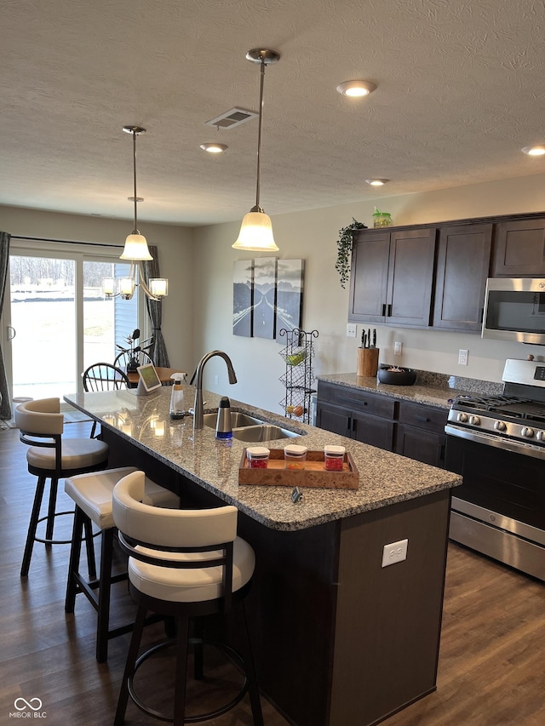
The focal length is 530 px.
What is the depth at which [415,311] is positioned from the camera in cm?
421

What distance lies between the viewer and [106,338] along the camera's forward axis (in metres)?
7.23

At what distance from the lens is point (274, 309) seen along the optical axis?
6.23 metres

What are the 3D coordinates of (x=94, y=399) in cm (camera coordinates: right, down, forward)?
(-116, 24, 345)

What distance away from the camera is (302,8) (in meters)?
1.71

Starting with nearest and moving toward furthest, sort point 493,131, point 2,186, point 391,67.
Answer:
point 391,67 → point 493,131 → point 2,186

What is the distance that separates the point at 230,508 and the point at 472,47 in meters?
1.82

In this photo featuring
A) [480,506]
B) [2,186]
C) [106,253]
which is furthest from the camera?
[106,253]

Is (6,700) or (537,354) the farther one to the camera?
(537,354)

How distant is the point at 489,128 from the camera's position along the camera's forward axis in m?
2.78

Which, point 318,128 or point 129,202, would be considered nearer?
point 318,128

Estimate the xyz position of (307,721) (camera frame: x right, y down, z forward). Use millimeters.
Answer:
(128, 1296, 1919)

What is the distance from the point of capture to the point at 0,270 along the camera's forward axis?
613cm

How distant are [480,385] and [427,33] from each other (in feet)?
9.52

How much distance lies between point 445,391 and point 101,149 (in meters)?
3.11

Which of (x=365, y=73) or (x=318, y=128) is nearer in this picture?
(x=365, y=73)

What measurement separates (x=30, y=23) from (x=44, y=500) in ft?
10.9

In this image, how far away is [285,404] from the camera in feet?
19.5

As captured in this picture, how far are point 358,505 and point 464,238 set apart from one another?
2725 millimetres

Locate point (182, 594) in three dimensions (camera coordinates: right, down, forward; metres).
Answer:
(-0.29, 0.74, 1.69)

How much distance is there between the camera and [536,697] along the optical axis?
7.28 ft

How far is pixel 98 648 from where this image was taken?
2.30 meters

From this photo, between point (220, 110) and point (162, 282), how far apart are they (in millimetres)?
2041
